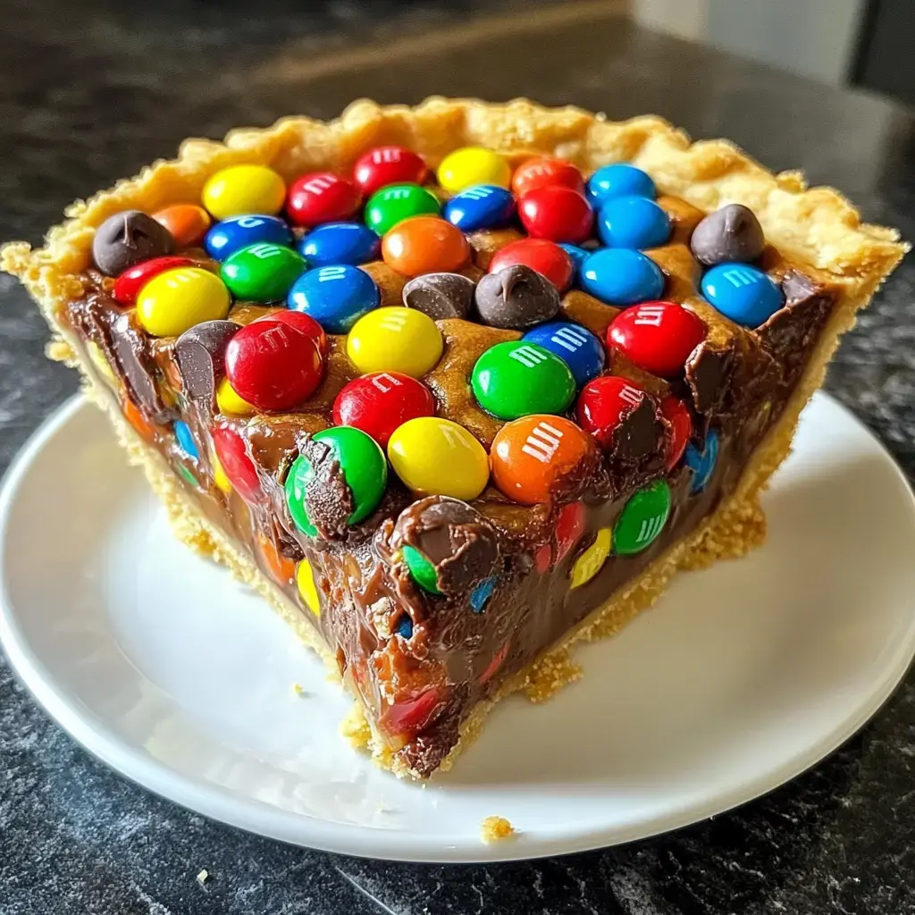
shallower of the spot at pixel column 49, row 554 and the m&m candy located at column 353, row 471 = m&m candy located at column 353, row 471
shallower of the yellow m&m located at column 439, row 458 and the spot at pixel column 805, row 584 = yellow m&m located at column 439, row 458
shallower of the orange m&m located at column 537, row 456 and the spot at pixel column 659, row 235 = orange m&m located at column 537, row 456
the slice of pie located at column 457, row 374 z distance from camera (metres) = 0.214
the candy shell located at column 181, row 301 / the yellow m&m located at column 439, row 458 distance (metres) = 0.052
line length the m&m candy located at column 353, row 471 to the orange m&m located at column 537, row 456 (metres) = 0.024
